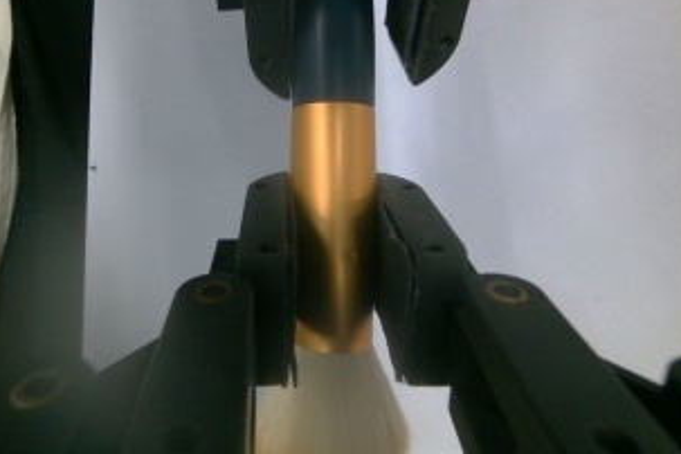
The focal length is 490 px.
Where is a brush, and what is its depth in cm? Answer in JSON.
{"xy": [336, 162], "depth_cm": 7.9}
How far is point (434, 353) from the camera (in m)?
0.068
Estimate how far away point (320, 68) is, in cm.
7.9
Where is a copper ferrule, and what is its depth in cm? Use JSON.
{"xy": [331, 124], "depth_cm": 7.8}
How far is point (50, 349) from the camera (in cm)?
25.9
